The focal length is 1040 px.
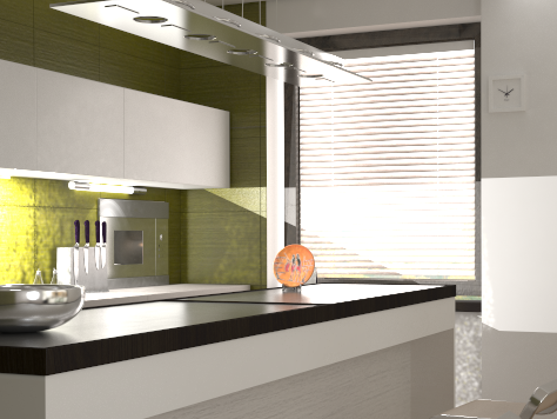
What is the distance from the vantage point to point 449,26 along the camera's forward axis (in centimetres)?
557

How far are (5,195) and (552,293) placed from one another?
8.60 feet

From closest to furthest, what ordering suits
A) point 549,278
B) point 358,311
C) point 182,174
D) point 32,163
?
point 358,311 → point 32,163 → point 549,278 → point 182,174

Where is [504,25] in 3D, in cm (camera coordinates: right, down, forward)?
(112, -91, 517)

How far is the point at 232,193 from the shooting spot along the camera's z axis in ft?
19.4

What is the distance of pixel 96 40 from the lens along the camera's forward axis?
535 centimetres

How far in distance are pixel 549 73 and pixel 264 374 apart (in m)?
2.76

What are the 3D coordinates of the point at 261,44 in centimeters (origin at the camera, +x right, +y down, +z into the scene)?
(-6, -54, 345)

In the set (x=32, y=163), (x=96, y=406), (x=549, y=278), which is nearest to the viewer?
(x=96, y=406)

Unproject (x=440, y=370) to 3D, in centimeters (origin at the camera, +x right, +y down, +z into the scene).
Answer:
(74, 73, 471)

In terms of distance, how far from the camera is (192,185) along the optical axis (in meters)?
5.60

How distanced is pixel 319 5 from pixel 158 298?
189cm

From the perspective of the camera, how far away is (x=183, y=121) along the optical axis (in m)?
5.47

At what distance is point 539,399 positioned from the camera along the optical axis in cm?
338

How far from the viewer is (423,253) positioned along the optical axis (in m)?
5.63

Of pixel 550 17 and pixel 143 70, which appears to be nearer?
pixel 550 17

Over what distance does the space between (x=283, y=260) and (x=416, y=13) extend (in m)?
1.82

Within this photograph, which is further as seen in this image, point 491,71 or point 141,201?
point 141,201

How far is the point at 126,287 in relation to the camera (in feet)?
18.1

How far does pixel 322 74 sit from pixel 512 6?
1.49 metres

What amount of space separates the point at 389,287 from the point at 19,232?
1.70 m

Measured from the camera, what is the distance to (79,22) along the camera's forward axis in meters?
5.22

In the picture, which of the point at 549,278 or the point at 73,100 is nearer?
the point at 73,100
